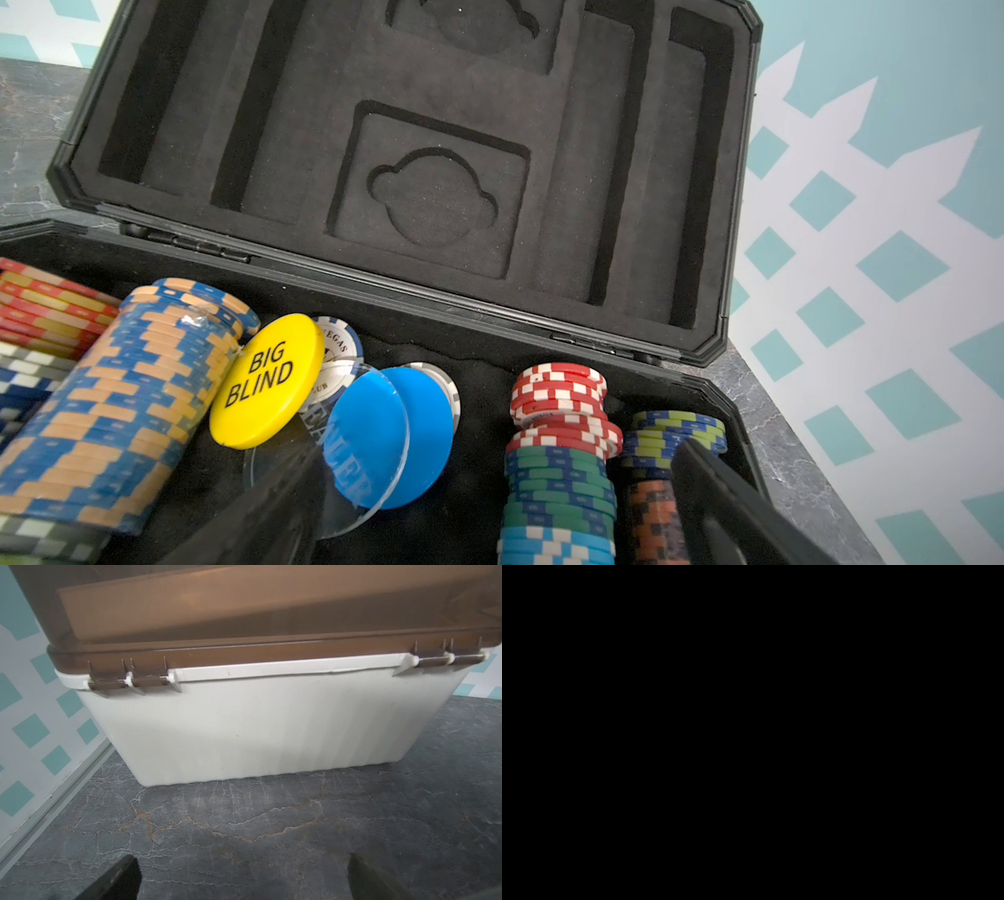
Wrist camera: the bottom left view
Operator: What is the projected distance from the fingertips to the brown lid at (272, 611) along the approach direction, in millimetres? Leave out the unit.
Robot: 82
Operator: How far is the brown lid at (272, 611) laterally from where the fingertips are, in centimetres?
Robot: 1.7 right
